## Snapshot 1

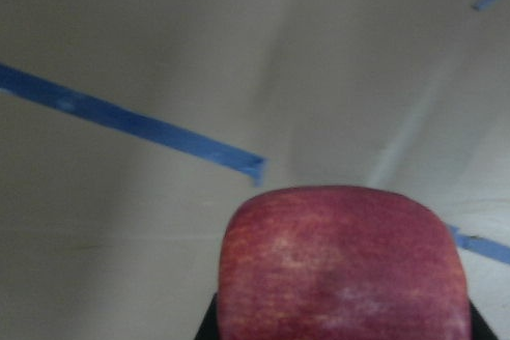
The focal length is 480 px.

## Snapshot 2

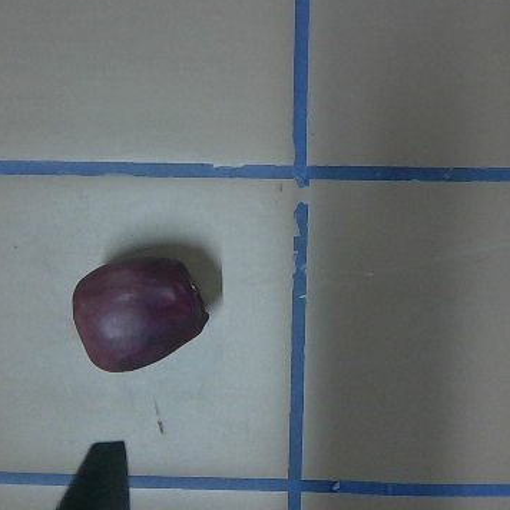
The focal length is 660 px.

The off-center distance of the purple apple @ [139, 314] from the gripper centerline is 10.2 cm to the left.
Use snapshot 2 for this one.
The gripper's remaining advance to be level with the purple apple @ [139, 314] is 27.5 cm.
